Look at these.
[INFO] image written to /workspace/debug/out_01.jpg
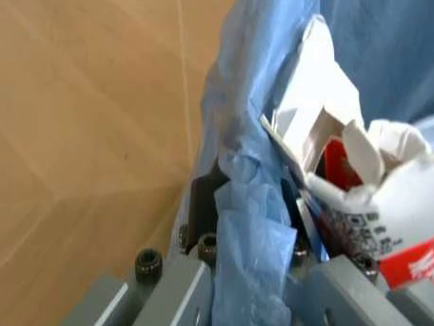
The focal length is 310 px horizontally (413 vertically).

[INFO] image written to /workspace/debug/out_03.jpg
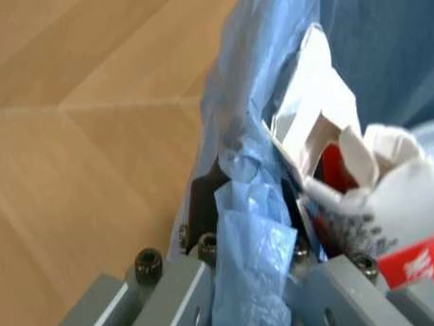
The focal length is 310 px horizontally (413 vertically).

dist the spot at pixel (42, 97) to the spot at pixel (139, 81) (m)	0.171
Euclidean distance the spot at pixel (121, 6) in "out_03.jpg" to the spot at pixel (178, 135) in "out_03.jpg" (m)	0.268
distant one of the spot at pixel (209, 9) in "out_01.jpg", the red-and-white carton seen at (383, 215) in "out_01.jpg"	spot at pixel (209, 9) in "out_01.jpg"
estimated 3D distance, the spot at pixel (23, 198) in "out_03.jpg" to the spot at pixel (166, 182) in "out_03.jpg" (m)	0.221
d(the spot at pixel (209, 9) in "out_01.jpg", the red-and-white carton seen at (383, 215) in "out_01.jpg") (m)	0.576
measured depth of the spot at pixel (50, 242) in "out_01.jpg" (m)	0.432
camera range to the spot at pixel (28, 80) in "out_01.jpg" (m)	0.539
